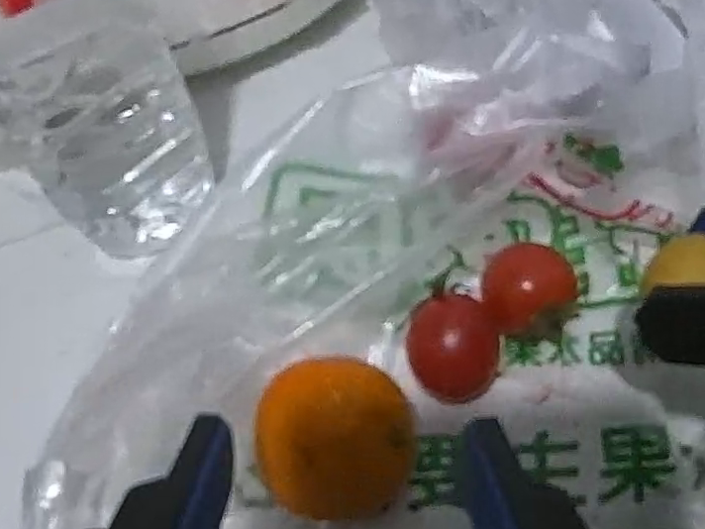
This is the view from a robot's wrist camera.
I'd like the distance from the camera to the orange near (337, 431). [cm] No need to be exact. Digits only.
13

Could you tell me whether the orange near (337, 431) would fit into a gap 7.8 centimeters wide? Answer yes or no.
yes

